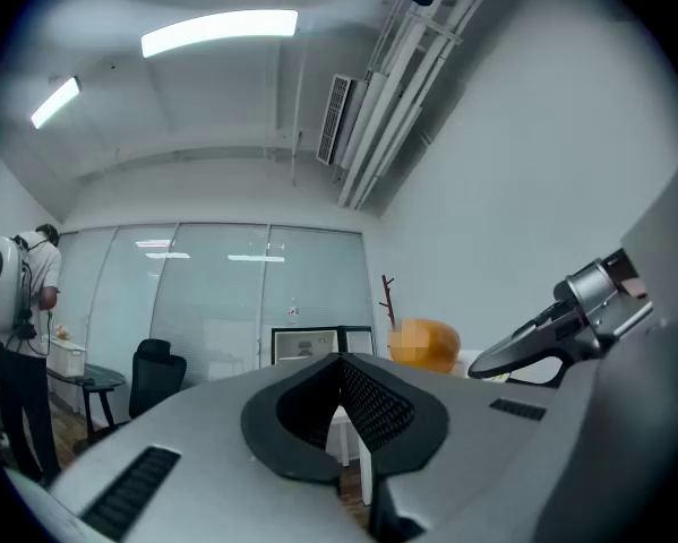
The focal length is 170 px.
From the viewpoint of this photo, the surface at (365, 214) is 2169 millimetres away.
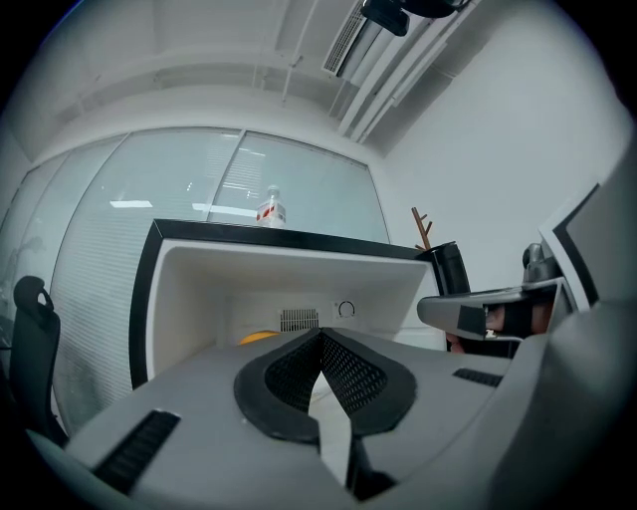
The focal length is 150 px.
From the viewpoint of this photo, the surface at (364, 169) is 1216 millimetres away.
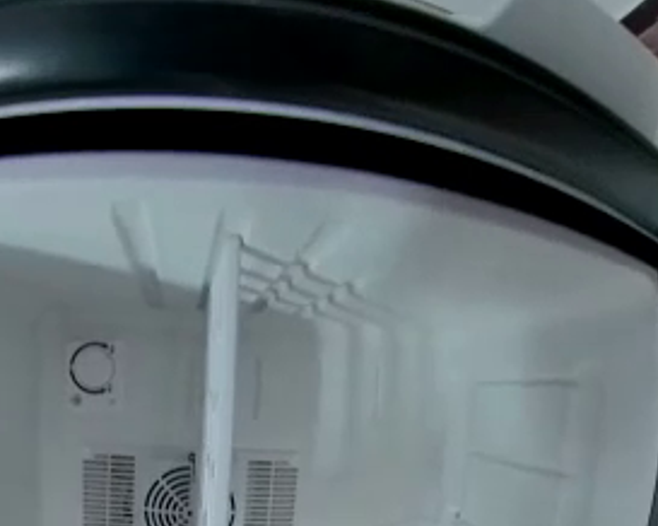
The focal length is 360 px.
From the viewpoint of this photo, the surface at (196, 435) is 266 millimetres away.
